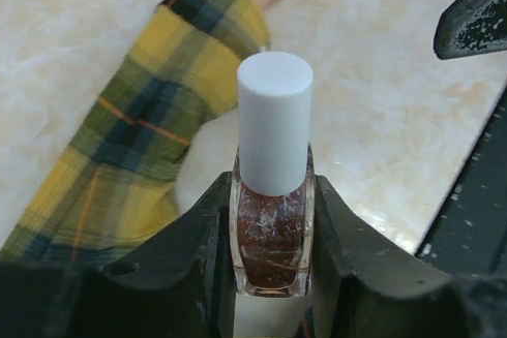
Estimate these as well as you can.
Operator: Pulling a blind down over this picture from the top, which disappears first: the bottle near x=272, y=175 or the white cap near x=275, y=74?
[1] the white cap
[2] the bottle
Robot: 1
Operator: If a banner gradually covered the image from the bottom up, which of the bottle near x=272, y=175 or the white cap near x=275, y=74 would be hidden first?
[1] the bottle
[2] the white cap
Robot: 1
